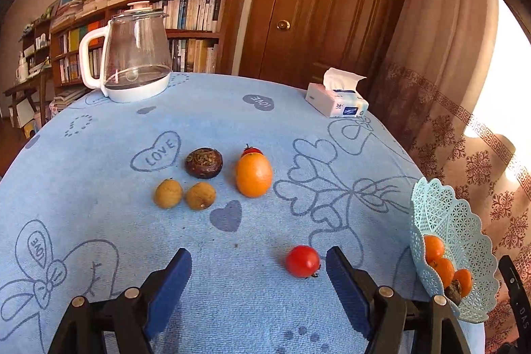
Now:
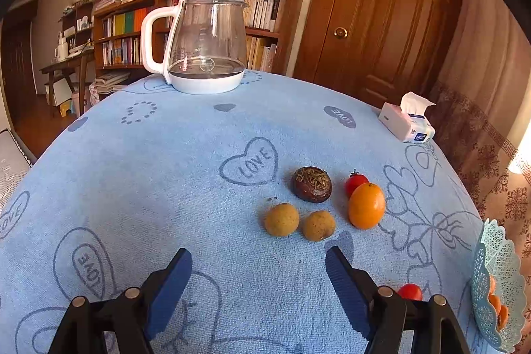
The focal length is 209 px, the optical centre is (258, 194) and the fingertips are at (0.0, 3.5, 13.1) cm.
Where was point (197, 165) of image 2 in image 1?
[114, 162]
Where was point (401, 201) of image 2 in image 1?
[310, 170]
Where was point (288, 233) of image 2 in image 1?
[173, 205]
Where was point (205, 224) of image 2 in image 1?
[113, 205]
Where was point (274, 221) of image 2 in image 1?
[157, 195]
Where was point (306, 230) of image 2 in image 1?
[189, 201]
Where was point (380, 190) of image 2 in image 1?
[264, 158]
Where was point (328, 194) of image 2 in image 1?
[218, 170]
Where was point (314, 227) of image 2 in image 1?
[192, 196]
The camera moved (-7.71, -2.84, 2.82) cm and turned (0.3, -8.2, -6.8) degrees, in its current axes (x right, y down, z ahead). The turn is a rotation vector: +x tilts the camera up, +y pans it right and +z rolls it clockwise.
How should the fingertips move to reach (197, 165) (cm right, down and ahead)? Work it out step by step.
Same point in image 1: (114, 162)
Lens distortion: too large to triangulate
Estimated depth ≈ 20.6 cm
Right of the camera ≈ -6.3 cm
Down from the camera ≈ -2.9 cm
Offset = (right, down, depth) - fingertips = (-6.3, -2.9, 20.6) - (0.0, 3.5, 13.1) = (-6.3, -6.4, 7.5) cm
Between the fingers? no
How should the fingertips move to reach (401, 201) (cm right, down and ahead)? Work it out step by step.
Same point in image 1: (310, 170)
Lens distortion: too large to triangulate
Estimated depth ≈ 22.3 cm
Right of the camera ≈ 18.5 cm
Down from the camera ≈ 1.0 cm
Offset = (right, down, depth) - fingertips = (18.5, 1.0, 22.3) - (0.0, 3.5, 13.1) = (18.5, -2.5, 9.2) cm
Between the fingers? no
